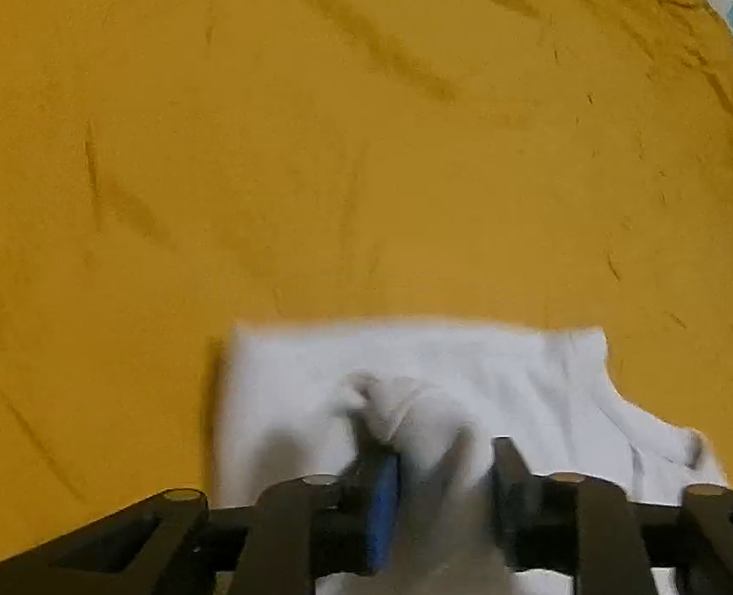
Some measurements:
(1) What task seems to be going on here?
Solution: The gripper seems to be handling a white garment, perhaps to fold it or pick it up.
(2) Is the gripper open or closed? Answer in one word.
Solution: Open
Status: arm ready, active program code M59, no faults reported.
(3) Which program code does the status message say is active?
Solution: M59
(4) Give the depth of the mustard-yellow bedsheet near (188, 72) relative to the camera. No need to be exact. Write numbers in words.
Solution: Twenty-six centimetres.
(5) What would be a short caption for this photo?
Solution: Gripper handling white cloth on yellow fabric
